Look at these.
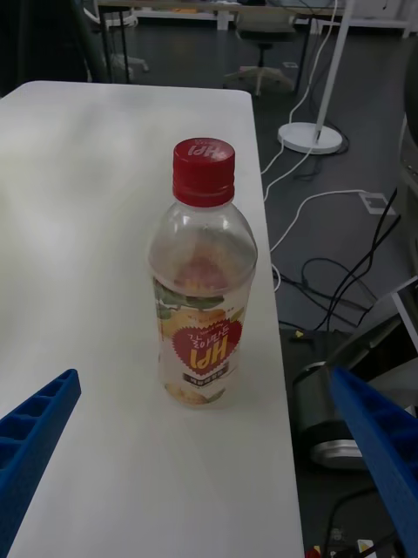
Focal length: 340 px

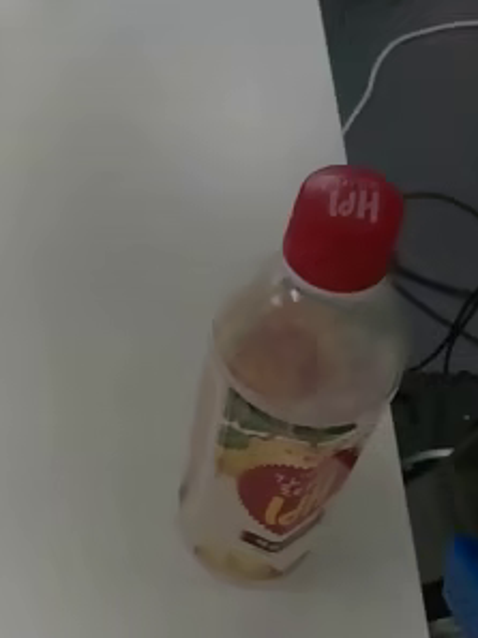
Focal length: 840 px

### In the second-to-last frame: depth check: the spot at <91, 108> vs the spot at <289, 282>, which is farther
The spot at <289, 282>.

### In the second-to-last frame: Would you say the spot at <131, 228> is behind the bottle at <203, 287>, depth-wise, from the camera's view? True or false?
True.

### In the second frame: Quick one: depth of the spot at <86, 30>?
0.64 meters.

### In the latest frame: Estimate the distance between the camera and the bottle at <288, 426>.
0.28 meters.

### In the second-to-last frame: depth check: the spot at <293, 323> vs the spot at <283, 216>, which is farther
The spot at <283, 216>.

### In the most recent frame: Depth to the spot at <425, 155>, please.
1.77 meters.

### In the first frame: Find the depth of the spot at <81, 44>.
1.20 meters.

